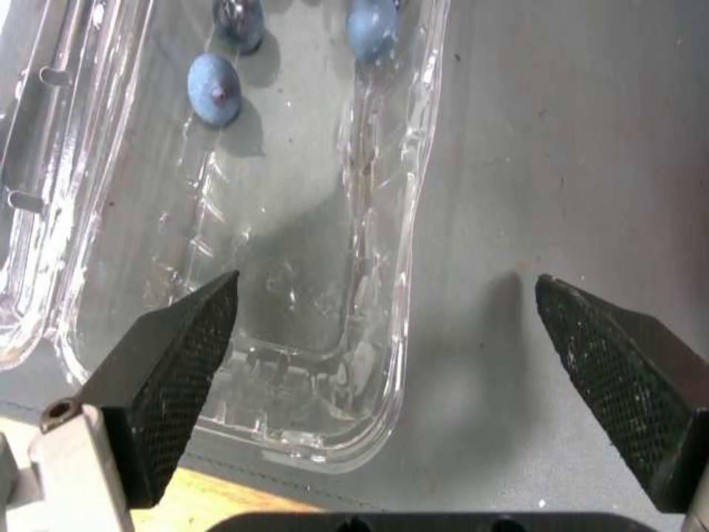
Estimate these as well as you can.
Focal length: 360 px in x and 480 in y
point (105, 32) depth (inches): 6.2
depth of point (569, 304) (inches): 4.0
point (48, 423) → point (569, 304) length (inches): 4.8
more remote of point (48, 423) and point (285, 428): point (285, 428)
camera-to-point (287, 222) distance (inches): 5.6
